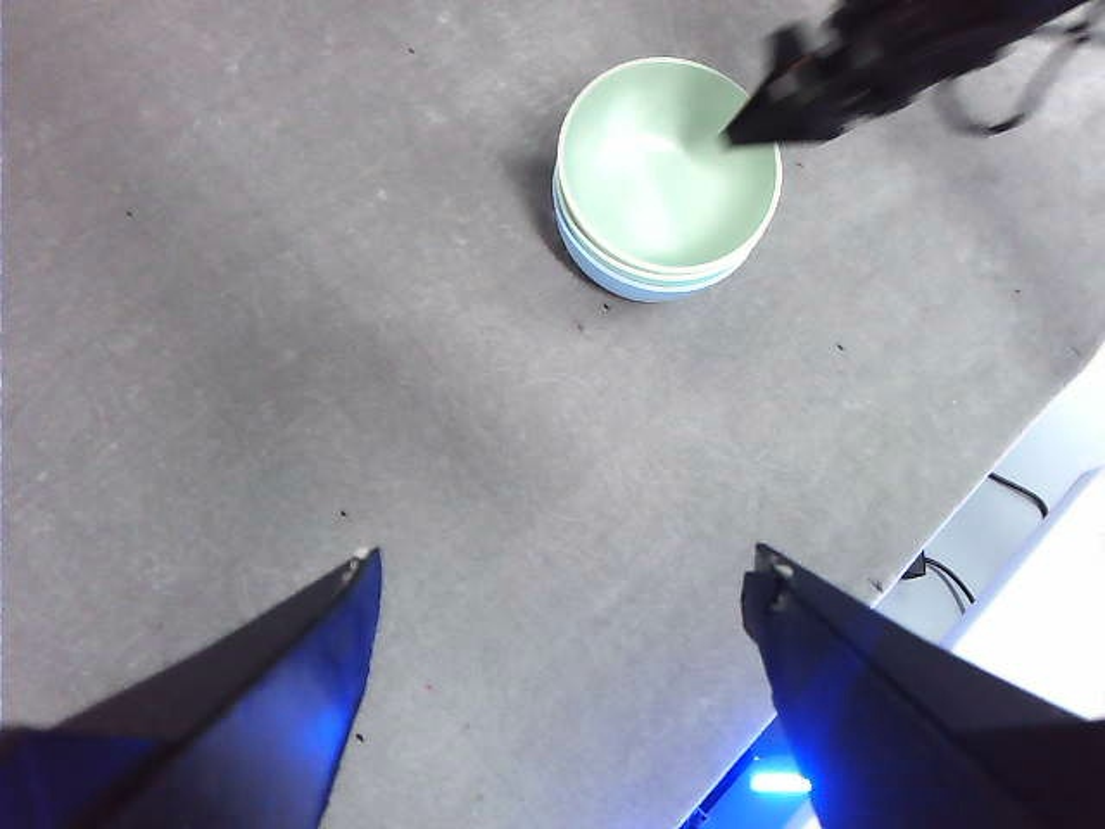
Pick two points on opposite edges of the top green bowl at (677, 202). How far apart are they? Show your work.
Physical size ~ 13.8 cm
Edges: (558, 166), (779, 166)
Apparent size = 779 - 558 = 221 px
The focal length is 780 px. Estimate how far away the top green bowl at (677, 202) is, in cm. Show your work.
Distance from the camera = focal length * physical size / apparent size = 780 * 13.8 / 221 = 48.7 cm
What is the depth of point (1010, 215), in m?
0.604
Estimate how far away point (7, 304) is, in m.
0.475
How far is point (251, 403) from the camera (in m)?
0.475
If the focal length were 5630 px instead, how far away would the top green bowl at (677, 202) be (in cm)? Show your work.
Distance from the camera = focal length * physical size / apparent size = 5630 * 13.8 / 221 = 351.6 cm
